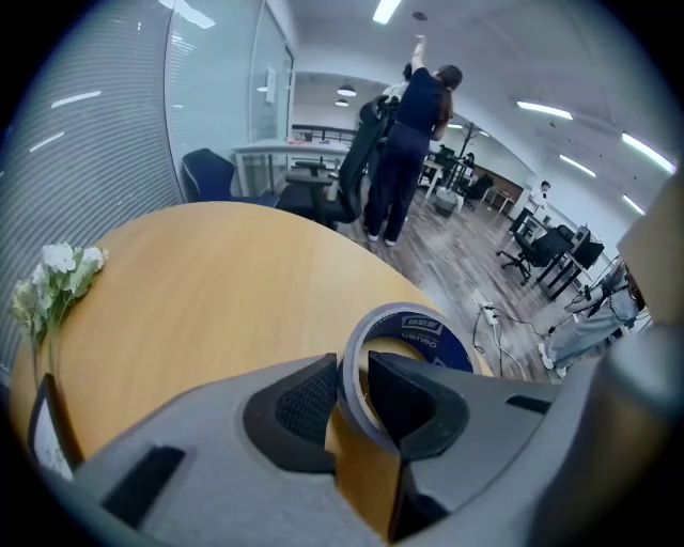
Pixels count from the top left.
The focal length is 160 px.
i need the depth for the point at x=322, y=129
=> roughly 295.3 centimetres
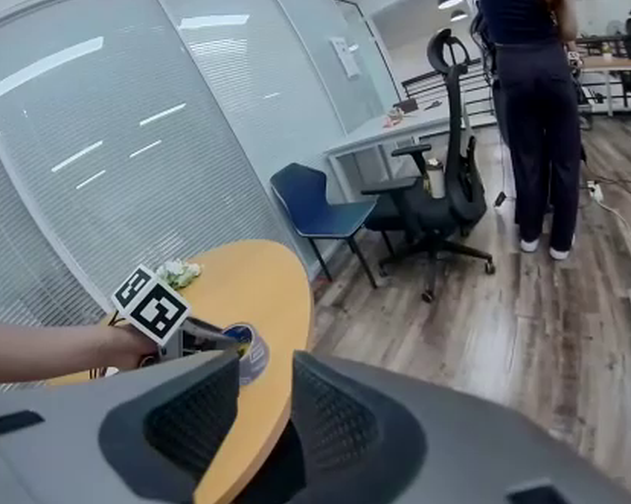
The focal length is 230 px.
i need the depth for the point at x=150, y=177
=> roughly 88.5 centimetres
